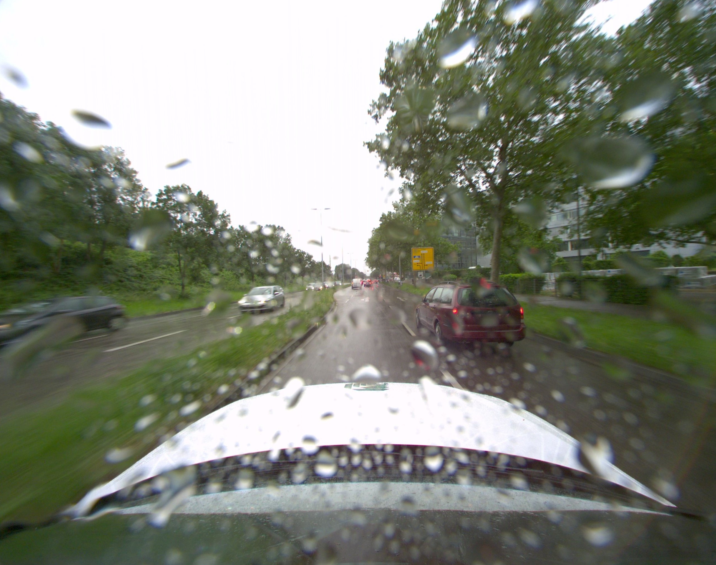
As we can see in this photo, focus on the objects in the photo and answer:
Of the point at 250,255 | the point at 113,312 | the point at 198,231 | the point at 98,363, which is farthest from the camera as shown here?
the point at 250,255

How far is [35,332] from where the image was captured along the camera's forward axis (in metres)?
8.60

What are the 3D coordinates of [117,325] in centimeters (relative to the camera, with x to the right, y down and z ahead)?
(-971, 172, 1108)

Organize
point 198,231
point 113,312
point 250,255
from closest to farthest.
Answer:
point 113,312
point 198,231
point 250,255

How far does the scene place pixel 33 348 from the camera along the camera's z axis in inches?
327

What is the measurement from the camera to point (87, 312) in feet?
32.5

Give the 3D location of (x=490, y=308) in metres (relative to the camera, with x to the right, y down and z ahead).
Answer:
(2.19, 0.43, 4.39)

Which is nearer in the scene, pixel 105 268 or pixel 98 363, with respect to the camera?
pixel 98 363

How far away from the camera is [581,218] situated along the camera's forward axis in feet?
52.4

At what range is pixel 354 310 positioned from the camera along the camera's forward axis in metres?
14.1

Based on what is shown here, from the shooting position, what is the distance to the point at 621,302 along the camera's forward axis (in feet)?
47.2

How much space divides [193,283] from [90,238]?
829 centimetres

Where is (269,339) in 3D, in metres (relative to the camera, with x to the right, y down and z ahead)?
(-1.85, 1.18, 5.66)

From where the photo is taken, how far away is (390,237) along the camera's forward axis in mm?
37808

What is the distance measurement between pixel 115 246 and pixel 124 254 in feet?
19.8

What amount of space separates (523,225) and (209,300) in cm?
2559

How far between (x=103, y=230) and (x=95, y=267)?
12.4ft

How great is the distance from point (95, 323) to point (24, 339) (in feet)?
5.62

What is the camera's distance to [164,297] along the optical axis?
26.0 metres

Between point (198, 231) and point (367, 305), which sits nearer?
point (367, 305)

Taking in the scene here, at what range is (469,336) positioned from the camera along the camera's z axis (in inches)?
194

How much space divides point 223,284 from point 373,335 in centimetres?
3915

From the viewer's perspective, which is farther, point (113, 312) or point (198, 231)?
point (198, 231)
